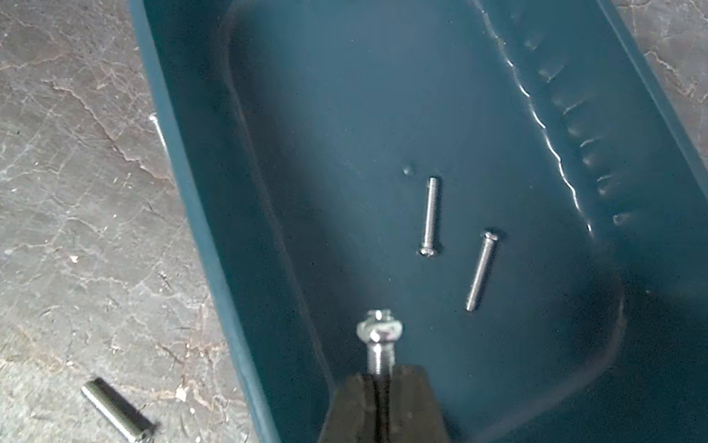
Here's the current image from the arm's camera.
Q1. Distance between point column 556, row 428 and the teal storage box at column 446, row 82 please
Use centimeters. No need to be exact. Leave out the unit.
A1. 15

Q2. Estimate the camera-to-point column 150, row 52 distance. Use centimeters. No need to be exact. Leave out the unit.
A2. 16

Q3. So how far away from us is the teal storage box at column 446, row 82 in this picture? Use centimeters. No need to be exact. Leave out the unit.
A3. 23

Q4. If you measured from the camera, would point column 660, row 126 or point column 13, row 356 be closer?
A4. point column 660, row 126

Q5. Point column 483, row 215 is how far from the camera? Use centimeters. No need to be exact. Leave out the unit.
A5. 22

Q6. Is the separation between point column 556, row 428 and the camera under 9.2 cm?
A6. no

